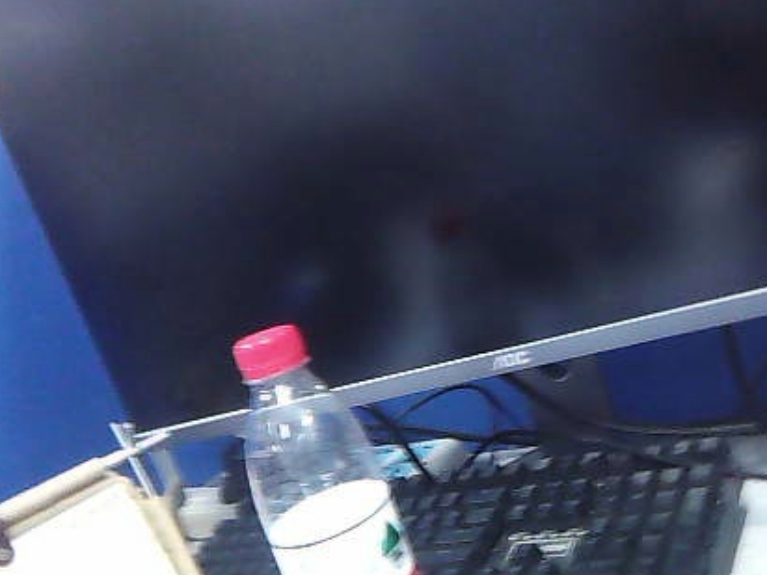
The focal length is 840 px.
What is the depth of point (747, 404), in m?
0.63
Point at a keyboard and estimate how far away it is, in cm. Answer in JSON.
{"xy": [600, 544], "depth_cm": 48.1}
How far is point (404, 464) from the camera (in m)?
0.73
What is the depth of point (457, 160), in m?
0.52
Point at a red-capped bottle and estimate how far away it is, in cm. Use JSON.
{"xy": [319, 488], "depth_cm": 40.8}
